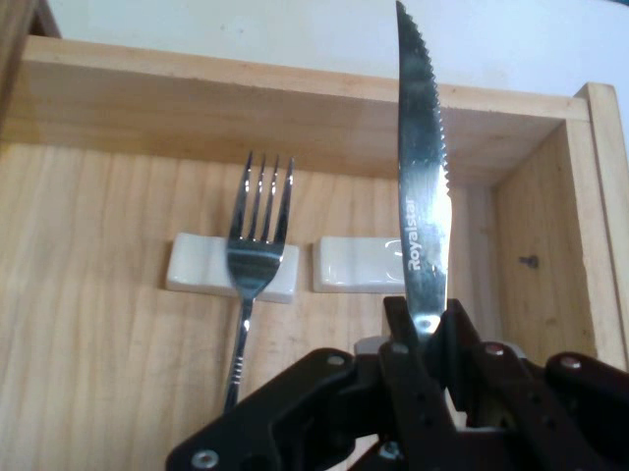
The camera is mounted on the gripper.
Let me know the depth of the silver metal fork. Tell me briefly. Depth: 33.6 cm.
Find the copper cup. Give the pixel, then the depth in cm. I can't tell, because I don't see any copper cup.
